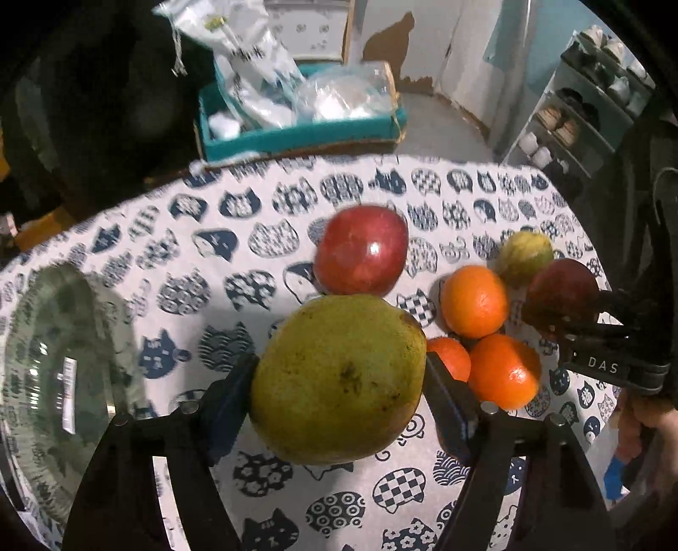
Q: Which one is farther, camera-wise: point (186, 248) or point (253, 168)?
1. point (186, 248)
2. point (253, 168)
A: 2
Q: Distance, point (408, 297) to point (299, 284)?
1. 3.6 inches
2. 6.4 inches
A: 1
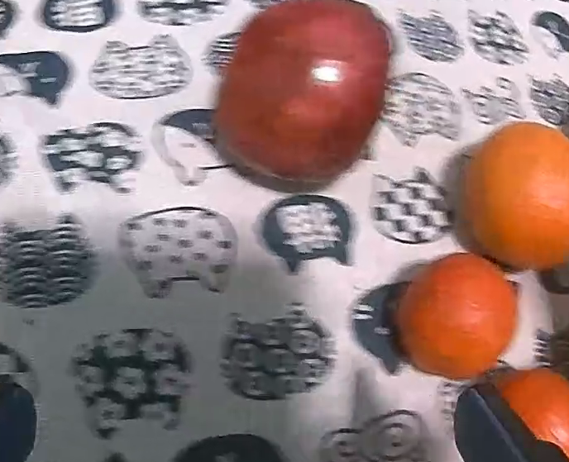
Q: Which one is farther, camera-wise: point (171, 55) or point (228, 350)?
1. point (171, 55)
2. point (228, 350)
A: 1
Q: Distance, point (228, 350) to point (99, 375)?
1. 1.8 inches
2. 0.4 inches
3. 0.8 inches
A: 1
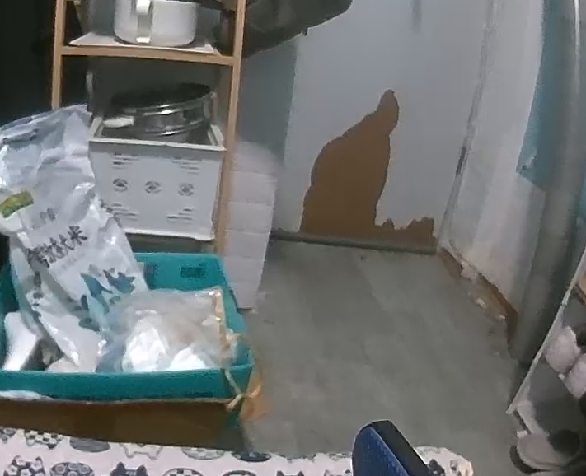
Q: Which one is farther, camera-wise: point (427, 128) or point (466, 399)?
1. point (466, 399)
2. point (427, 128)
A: 2
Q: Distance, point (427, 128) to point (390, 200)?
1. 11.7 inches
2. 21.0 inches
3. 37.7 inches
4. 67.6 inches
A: 1
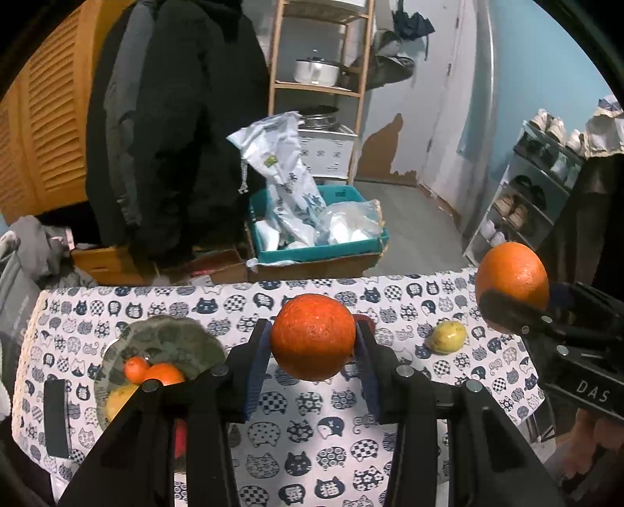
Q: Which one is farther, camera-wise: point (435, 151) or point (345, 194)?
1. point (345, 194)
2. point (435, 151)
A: 2
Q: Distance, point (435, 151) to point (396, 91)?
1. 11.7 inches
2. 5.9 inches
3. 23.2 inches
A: 3
